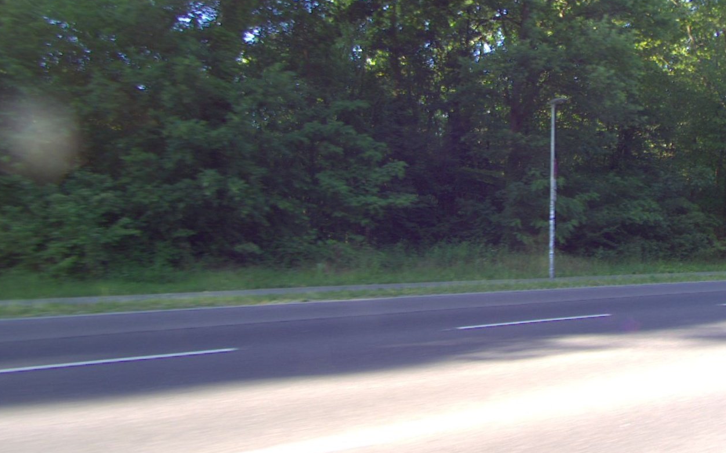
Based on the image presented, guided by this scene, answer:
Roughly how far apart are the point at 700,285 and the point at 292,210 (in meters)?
11.3

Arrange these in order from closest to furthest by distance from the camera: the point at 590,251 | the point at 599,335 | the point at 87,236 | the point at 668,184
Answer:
the point at 599,335
the point at 87,236
the point at 590,251
the point at 668,184

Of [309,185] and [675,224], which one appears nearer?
[309,185]

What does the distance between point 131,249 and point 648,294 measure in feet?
38.9

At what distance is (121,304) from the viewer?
9.33m

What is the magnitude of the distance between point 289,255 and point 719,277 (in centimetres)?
1167

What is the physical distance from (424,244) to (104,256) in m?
10.1

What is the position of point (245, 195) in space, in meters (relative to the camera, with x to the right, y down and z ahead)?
(-2.89, -0.75, 14.53)

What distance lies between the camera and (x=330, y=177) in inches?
671

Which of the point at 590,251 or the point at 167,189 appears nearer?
the point at 167,189

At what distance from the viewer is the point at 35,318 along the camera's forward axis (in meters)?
8.05

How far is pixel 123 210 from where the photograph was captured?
14.5m

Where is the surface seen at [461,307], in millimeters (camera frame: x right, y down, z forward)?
(1590, 1248, 9083)

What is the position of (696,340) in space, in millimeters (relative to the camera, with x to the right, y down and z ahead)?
(4113, 1363, 6718)

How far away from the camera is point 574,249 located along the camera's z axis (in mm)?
20769

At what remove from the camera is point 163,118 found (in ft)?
45.1

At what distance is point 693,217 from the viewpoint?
25.0 meters

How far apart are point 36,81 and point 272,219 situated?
704 cm

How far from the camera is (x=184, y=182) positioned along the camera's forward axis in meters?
14.3

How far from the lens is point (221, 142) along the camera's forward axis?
14.1m

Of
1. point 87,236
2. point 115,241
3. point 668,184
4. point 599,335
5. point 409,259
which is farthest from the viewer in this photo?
point 668,184

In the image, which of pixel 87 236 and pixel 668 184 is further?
pixel 668 184

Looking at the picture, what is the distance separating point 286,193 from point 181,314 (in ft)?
31.0
